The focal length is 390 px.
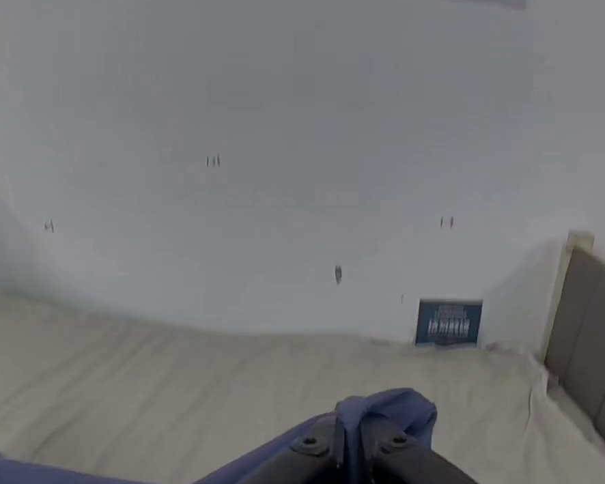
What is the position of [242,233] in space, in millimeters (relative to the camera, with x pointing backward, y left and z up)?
(-1028, 160, 24)

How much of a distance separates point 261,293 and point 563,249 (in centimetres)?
82.5

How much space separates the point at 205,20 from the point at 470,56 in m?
0.67

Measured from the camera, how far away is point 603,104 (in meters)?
0.75

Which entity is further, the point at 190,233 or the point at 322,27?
the point at 190,233

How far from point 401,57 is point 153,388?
0.95 metres

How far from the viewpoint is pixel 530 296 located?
924 mm

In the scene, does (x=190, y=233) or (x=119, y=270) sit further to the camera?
(x=119, y=270)

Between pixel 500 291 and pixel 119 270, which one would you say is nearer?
pixel 500 291

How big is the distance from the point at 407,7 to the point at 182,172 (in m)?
0.71

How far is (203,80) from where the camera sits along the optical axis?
0.94m

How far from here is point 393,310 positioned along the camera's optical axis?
100.6 centimetres

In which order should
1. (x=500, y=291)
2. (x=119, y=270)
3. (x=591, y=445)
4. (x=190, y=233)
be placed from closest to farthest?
1. (x=591, y=445)
2. (x=500, y=291)
3. (x=190, y=233)
4. (x=119, y=270)

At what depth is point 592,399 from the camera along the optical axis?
1.881ft

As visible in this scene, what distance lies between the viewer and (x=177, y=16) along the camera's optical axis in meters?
0.91

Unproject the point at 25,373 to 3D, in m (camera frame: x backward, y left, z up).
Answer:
(-0.789, 0.706, -0.315)

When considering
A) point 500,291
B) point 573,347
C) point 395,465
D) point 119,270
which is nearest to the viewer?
point 395,465

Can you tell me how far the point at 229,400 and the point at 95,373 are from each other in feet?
1.17

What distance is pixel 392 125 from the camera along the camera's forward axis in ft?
2.90

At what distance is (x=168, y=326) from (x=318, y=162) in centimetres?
63.9

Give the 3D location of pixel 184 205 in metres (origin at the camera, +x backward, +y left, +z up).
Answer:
(-1.039, 0.327, 0.101)

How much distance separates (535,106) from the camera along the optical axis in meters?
0.80

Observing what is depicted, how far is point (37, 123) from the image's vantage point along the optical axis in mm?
1069
